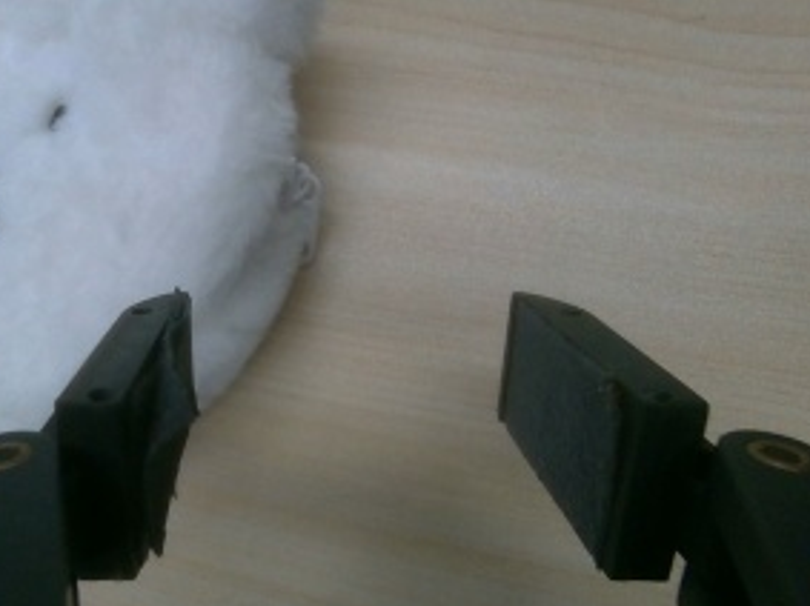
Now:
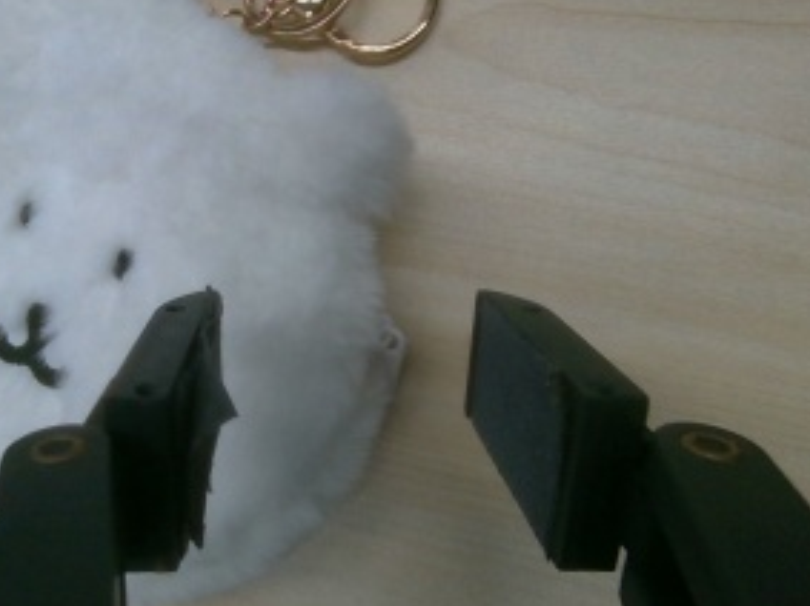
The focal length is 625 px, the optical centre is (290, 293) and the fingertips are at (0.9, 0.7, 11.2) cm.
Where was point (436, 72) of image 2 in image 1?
out of view
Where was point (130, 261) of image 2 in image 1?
[64, 109]
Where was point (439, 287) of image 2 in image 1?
[357, 154]
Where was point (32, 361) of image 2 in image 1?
out of view
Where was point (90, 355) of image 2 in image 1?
[19, 197]
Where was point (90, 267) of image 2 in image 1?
[25, 114]
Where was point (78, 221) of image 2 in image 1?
[19, 76]
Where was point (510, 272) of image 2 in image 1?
[422, 140]
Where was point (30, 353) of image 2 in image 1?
out of view
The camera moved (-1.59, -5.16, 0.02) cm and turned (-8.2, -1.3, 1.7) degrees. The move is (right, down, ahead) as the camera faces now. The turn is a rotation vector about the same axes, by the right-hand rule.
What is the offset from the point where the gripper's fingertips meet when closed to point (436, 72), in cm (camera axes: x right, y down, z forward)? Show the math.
In image 1: out of view, so can't triangulate
Depth by eye ≈ 14.0 cm
Right of the camera = (x − centre x) × depth / focal length = (436 − 290) × 14.0 / 625 = 3.3 cm
Down from the camera = (y − centre y) × depth / focal length = (72 − 293) × 14.0 / 625 = -5.0 cm
From the fingertips = (right, down, depth) − fingertips = (3.3, -5.0, 14.0) − (0.9, 0.7, 11.2) = (2.4, -5.7, 2.8) cm
Would the fingertips close on that exact spot? no
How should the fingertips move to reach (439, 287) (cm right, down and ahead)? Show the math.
In image 1: (357, 154)
Lens distortion: small
With the camera's turn undone = (357, 154) rotated by (8.2, 1.3, -1.7) degrees = (369, 54)
Shift in y = 54 − 287 = -233 px
Pixels from centre = 54 − 293 = -239 px
Depth = (focal length × move down − pixels from centre × move ahead) / shift = (625 × (-5.16) − (-239) × 0.02) / (-233) = (-3225 − (-4.78)) / (-233) = -3220.22 / (-233) = 13.8 cm
Right of the camera = (x − centre x) × depth / focal length = (439 − 290) × 13.8 / 625 = 3.3 cm
Down from the camera = (y − centre y) × depth / focal length = (287 − 293) × 13.8 / 625 = -0.1 cm
From the fingertips = (right, down, depth) − fingertips = (3.3, -0.1, 13.8) − (0.9, 0.7, 11.2) = (2.4, -0.8, 2.6) cm
Would the fingertips close on that exact spot? no
